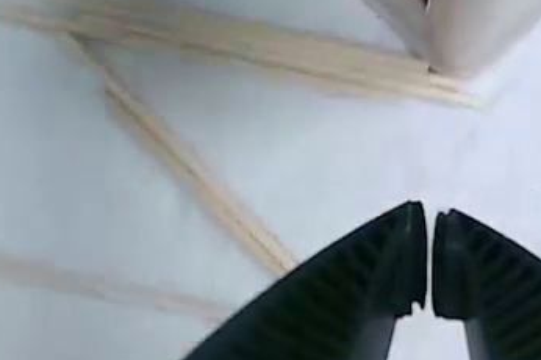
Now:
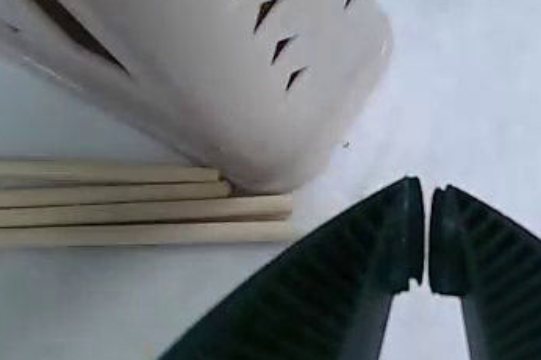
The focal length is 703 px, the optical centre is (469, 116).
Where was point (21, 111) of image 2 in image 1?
out of view
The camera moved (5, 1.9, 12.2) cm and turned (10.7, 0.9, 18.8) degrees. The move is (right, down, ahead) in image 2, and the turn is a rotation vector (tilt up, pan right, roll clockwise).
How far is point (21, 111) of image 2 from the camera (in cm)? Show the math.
Same point in image 1: out of view, so can't triangulate
Estimated depth ≈ 22.1 cm
